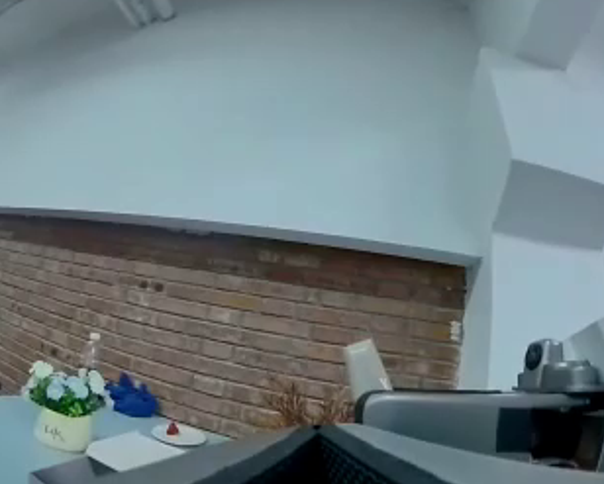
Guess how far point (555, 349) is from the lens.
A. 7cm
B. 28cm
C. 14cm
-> C. 14cm
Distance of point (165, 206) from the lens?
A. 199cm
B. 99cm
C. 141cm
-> B. 99cm
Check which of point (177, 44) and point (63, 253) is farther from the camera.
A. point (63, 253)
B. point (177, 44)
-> B. point (177, 44)
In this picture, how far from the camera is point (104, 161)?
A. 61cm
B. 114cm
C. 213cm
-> B. 114cm
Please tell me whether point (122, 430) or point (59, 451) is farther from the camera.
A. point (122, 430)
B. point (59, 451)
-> A. point (122, 430)
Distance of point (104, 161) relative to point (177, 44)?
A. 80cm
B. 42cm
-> A. 80cm
